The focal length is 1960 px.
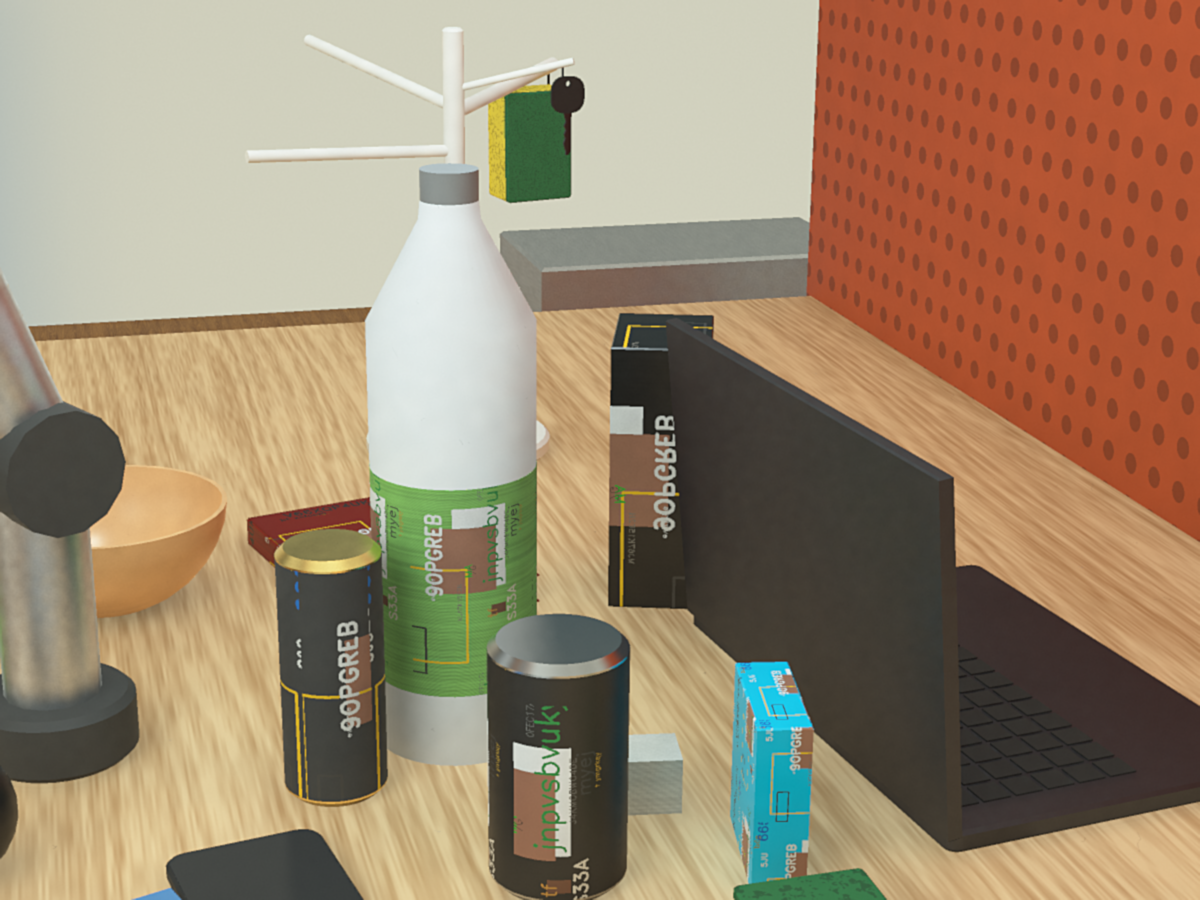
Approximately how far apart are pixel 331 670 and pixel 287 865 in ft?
0.32

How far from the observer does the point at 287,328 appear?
1903 mm

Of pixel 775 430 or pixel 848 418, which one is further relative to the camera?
pixel 775 430

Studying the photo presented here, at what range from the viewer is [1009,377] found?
1.63 meters

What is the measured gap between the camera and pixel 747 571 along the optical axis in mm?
1119

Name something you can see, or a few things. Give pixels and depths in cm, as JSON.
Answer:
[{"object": "can", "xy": [558, 756], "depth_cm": 88.1}, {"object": "sponge", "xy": [527, 147], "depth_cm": 156.3}]

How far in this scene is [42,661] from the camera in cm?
101.1

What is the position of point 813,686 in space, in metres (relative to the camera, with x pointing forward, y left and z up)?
(1.065, -0.116, -0.128)

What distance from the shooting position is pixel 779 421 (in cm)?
103.5

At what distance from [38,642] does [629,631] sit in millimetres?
369

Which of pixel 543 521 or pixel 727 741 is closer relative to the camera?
pixel 727 741

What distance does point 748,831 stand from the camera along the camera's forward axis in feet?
3.04

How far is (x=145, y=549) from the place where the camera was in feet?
3.86

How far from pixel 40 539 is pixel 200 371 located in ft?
2.55

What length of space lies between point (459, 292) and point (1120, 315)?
65.9cm

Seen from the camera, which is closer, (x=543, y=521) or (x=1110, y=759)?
(x=1110, y=759)

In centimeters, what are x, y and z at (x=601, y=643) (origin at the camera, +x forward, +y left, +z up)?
(89.4, -0.1, -8.8)

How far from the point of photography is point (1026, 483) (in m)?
1.49
